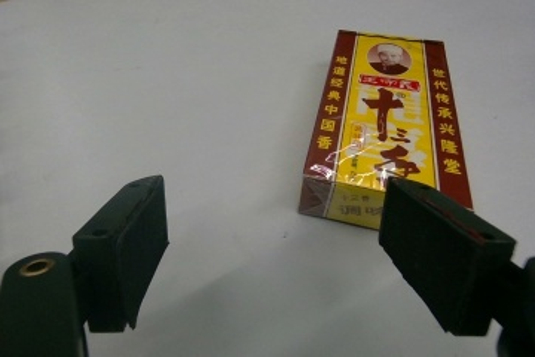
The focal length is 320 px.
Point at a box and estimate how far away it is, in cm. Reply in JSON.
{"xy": [387, 133], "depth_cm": 13.2}
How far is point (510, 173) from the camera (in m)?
0.147
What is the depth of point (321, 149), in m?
0.128
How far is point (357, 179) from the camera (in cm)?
11.8
